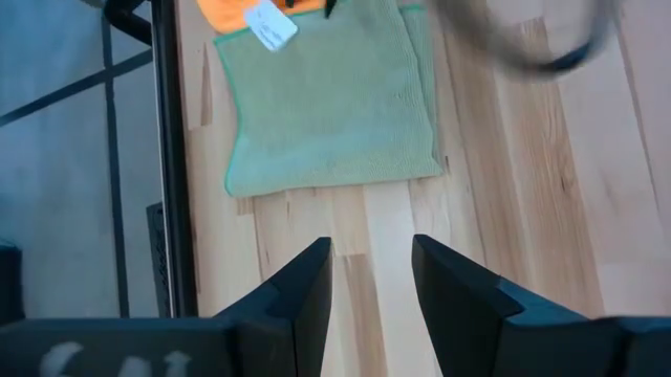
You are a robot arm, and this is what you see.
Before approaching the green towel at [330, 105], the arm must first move 1.9 centimeters to the left and 2.0 centimeters up.
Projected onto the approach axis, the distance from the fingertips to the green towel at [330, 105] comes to 26.3 centimeters.
